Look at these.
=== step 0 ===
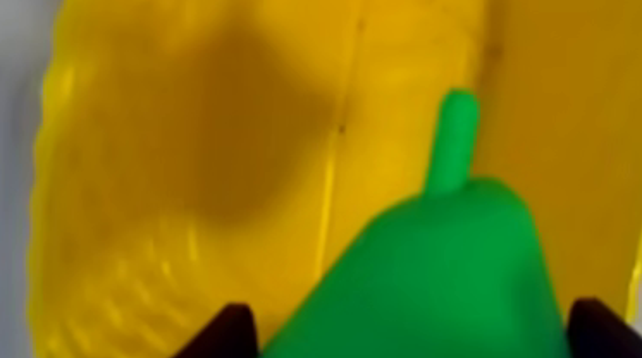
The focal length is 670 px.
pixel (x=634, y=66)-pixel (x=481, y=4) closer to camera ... Pixel (x=634, y=66).
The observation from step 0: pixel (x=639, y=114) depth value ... 196 mm.
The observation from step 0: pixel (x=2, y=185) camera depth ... 298 mm.
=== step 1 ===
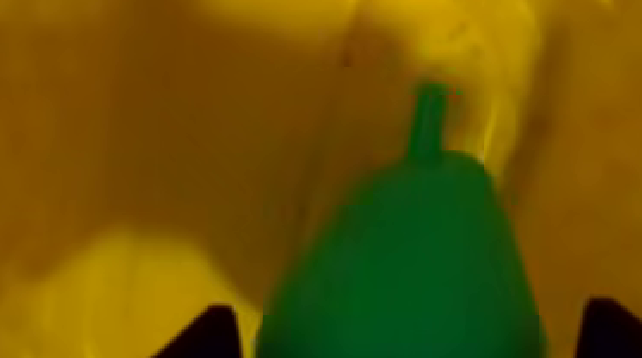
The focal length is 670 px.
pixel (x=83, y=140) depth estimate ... 179 mm.
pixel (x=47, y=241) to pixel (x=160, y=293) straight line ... 45 mm.
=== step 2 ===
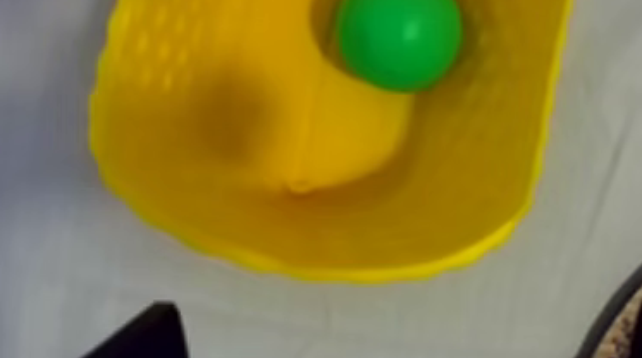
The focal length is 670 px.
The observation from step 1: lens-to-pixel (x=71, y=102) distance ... 171 mm.
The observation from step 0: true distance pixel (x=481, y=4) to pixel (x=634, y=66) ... 101 mm.
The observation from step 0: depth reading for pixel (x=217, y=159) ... 296 mm.
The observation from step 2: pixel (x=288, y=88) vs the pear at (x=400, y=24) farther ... Pixel (x=288, y=88).
